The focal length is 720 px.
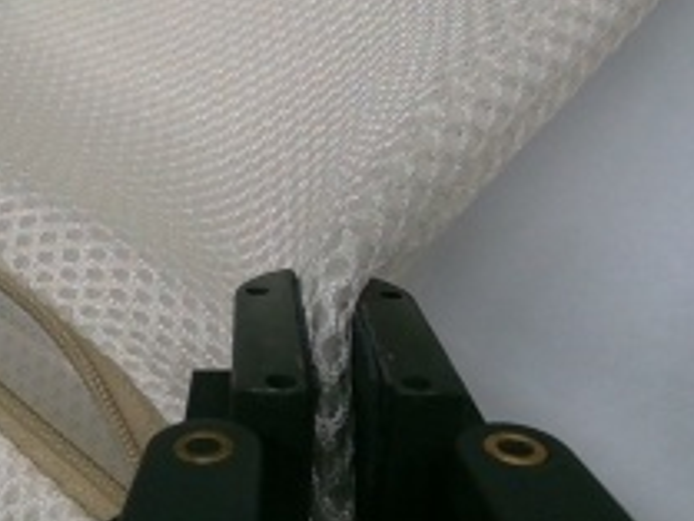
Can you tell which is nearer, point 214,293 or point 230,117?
point 214,293

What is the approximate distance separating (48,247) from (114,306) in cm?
1.8

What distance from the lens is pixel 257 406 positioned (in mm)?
74

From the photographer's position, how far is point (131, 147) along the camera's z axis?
6.38 inches

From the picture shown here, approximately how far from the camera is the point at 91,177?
0.151 m

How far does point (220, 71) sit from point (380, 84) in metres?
0.039

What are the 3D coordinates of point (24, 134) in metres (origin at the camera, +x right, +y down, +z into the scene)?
(-0.074, -0.029, 0.159)

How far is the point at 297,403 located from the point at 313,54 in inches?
4.51

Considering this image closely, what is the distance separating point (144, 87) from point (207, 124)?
0.021 meters

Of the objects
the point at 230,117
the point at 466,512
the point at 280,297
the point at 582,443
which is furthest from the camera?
the point at 230,117

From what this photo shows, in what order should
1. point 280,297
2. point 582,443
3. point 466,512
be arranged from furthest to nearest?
point 582,443
point 280,297
point 466,512

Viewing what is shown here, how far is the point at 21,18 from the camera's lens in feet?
0.609

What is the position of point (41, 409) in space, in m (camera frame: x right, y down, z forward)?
(-0.047, 0.023, 0.105)

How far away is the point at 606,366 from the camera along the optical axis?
0.445ft

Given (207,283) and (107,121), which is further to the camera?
(107,121)

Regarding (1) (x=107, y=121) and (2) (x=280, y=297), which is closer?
(2) (x=280, y=297)

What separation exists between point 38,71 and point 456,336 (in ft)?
0.396

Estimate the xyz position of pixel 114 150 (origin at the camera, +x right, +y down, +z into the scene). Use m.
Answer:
(-0.053, -0.025, 0.161)

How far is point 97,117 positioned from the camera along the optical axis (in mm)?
167

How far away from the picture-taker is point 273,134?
162mm

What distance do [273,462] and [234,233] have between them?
2.90 inches

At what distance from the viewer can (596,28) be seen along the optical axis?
0.130 metres

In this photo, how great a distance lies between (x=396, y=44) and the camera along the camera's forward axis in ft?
0.546
